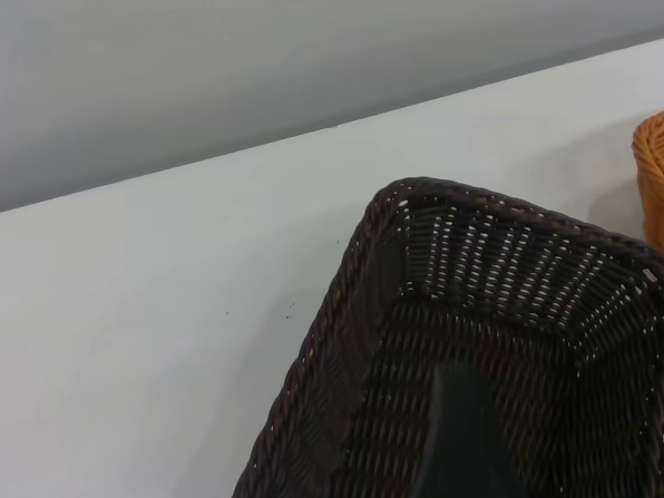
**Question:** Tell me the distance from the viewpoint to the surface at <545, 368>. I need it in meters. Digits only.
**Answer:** 0.505

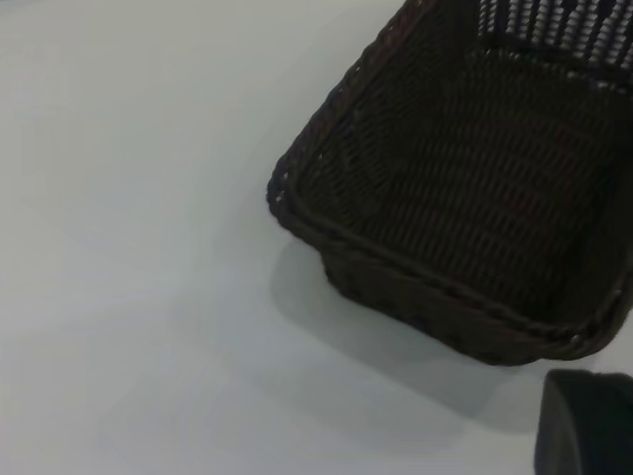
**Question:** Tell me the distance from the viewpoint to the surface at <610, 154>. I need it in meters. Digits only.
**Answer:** 0.555

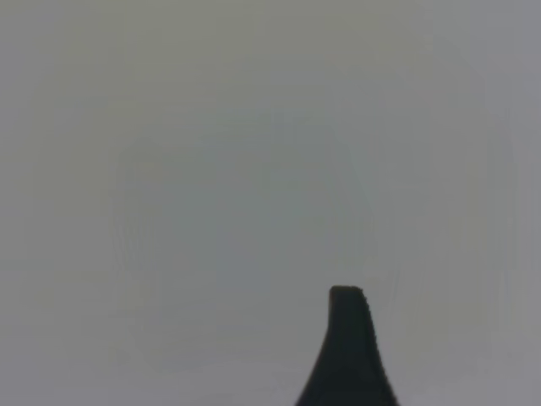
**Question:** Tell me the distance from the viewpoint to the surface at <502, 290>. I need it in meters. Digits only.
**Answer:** 0.378

